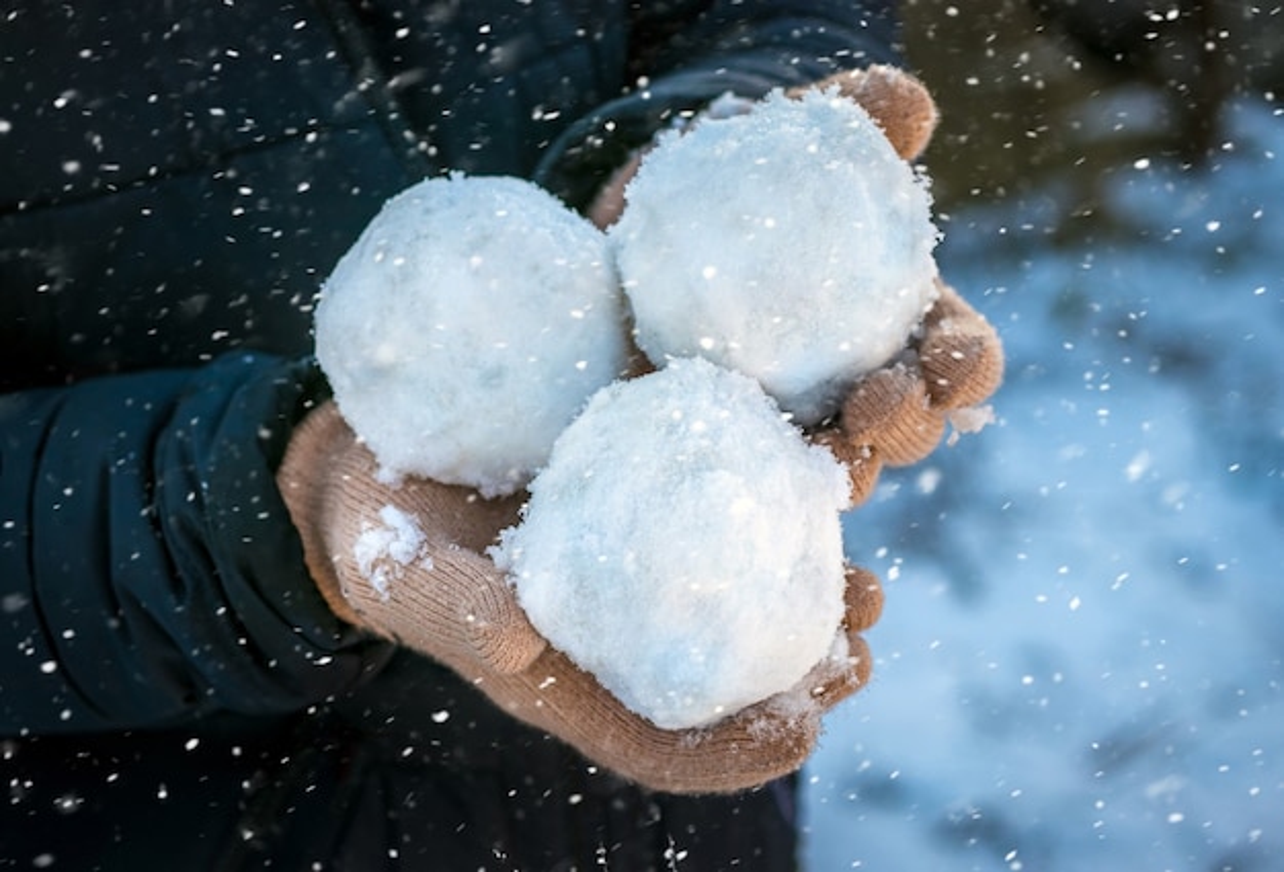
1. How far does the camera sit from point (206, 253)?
~24.1 inches
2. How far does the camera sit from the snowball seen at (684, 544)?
~18.2 inches
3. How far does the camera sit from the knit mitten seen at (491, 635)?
~18.2 inches
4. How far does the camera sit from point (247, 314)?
~24.7 inches
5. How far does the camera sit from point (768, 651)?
~18.5 inches
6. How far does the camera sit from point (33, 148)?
~23.0 inches
